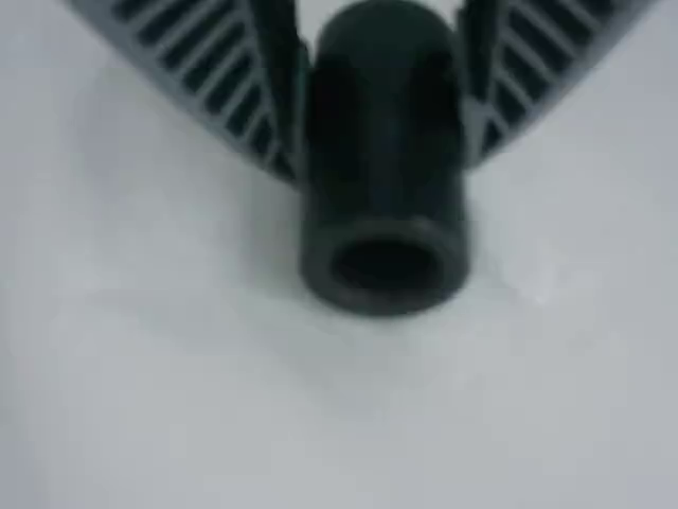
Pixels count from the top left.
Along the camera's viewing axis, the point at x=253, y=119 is 3.4 inches out.
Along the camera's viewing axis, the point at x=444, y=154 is 3.4 inches out.
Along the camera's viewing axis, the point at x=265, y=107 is 3.3 inches out.
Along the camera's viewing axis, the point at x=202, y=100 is 2.9 inches out.
